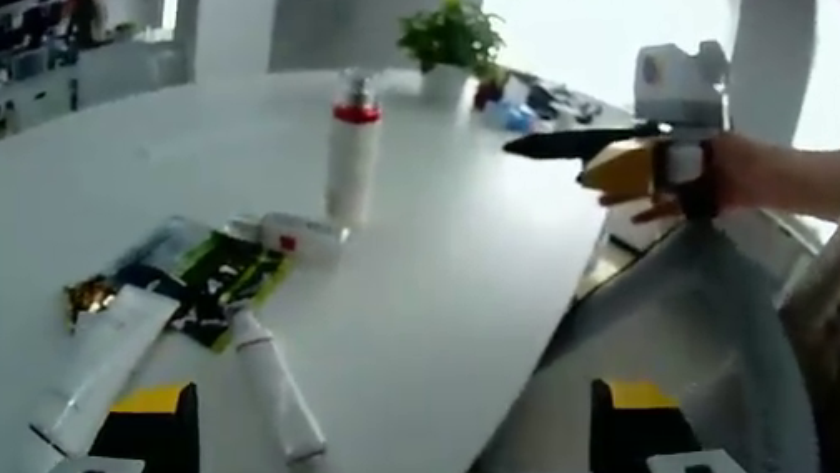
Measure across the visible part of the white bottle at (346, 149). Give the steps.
Physical size ≈ 4.5 cm
Edges: (329, 148), (376, 152)
Size in pixels = √((376 - 329)² + (152 - 148)²) = 47 px
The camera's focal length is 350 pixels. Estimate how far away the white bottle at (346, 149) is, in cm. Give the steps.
Distance = focal length × physical size / size in pixels = 350 × 4.5 / 47 = 33.5 cm
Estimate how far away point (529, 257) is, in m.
0.385
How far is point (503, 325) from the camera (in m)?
0.289
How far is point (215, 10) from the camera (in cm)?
203.5
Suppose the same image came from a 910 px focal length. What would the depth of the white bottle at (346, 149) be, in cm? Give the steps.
Distance = focal length × physical size / size in pixels = 910 × 4.5 / 47 = 87.1 cm
